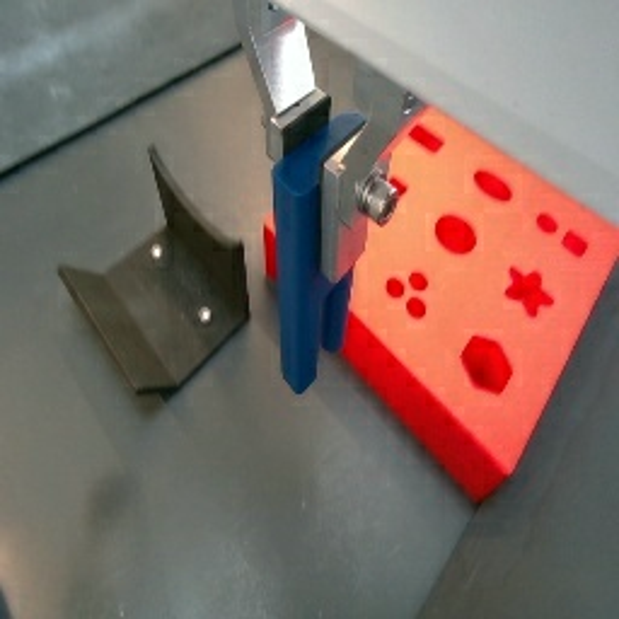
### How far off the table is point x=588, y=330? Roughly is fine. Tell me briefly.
It's 19 mm up.

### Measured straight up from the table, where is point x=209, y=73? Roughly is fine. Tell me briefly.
It's 0 mm up.

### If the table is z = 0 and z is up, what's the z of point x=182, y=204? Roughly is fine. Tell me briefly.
Its height is 58 mm.

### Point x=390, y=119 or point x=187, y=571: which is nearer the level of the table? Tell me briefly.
Point x=187, y=571 is lower.

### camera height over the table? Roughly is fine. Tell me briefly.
The camera is at 280 mm.

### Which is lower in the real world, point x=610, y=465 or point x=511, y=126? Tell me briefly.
Point x=610, y=465 is lower.

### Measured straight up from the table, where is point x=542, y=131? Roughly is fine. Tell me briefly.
Its height is 243 mm.

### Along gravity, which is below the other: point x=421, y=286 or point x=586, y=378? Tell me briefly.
It's point x=586, y=378.

